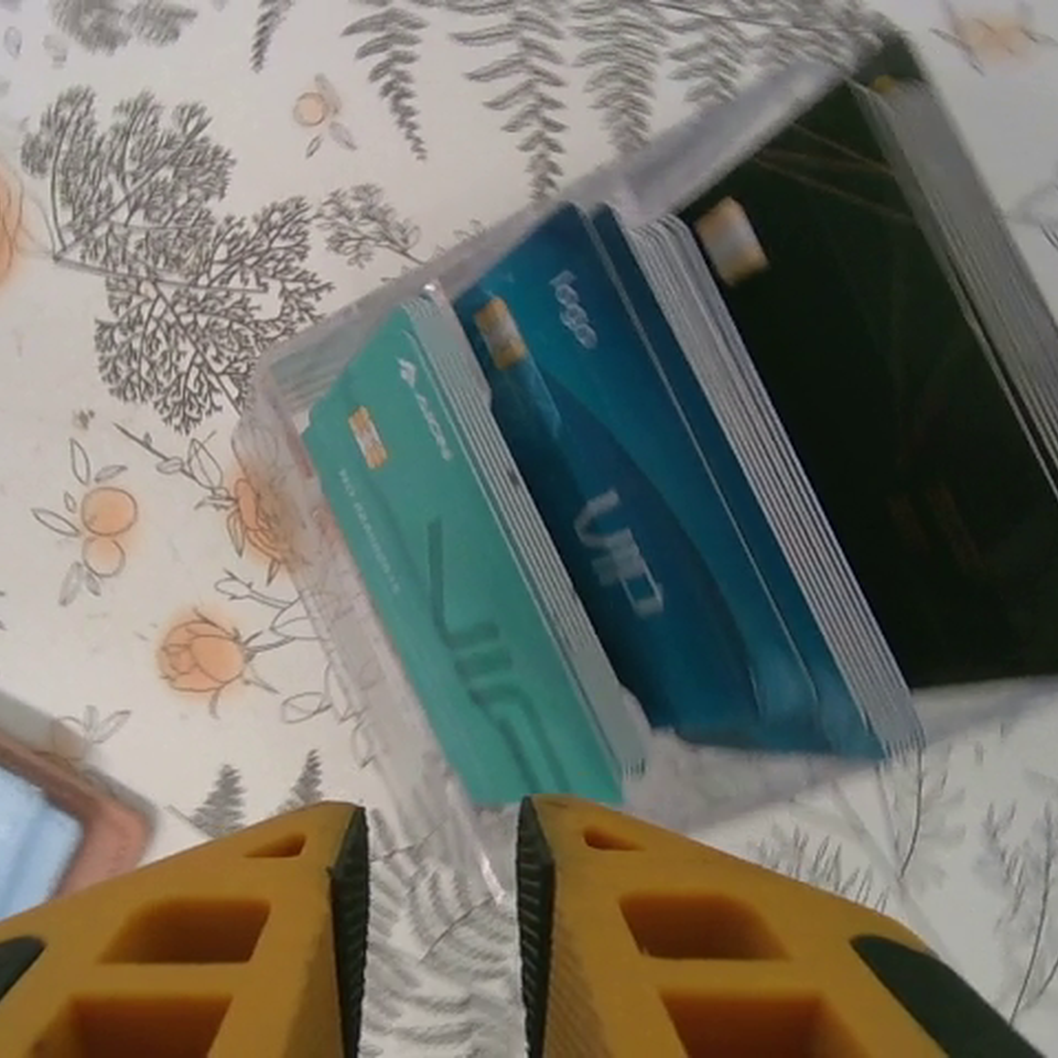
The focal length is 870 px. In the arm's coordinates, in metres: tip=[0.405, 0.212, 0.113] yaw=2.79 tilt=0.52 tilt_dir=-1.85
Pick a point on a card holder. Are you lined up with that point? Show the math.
Card holder: pixel (560, 776)
Spot straight below the gripper: (460, 724)
Gap right in the picture ~ 0.018 m
Gap up in the picture ~ -0.006 m
Picture right, in the arm's axes = (cos(yaw), sin(yaw)) = (cos(2.79), sin(2.79)) = (-0.939, 0.344)
Picture up, in the arm's axes = (-sin(yaw), cos(yaw)) = (-0.344, -0.939)
Move = gap right * picture right + gap up * picture up = 0.018 * (-0.939, 0.344) + (-0.006) * (-0.344, -0.939) = (-0.015, 0.012) m
Target = tip + move = (0.405, 0.212) + (-0.015, 0.012) = (0.390, 0.224) m
Distance to move = sqrt((-0.015)**2 + 0.012**2) = 0.019 m
Lined up (within 0.02 m)? 0.019 < 0.02, so yes
